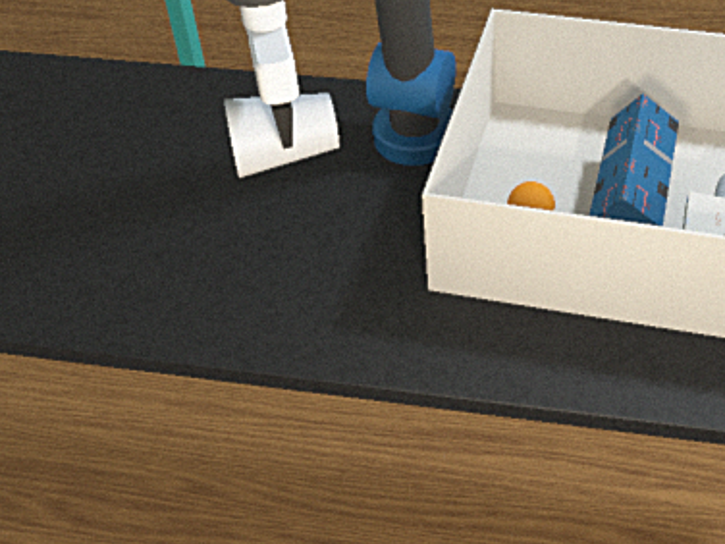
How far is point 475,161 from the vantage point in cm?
164.3

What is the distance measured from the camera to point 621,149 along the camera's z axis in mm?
1482

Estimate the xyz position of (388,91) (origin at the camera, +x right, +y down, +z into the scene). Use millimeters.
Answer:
(36, -252, 1580)

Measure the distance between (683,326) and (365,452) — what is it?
1.137 meters

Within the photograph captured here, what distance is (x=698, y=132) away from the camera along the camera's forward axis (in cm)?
164.6

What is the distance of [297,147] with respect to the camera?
1191 mm

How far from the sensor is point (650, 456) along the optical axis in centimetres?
234.3

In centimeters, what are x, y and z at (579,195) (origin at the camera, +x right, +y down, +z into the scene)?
(30.4, -10.7, 157.6)

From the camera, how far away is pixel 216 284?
4.997 ft

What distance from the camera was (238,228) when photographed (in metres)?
1.592

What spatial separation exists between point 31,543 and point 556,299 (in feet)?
4.533

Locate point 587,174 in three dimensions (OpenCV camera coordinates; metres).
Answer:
(0.321, -0.139, 1.604)

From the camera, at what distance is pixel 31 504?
2.406 metres

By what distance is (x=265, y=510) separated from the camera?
2344 millimetres

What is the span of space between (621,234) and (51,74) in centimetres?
102.6
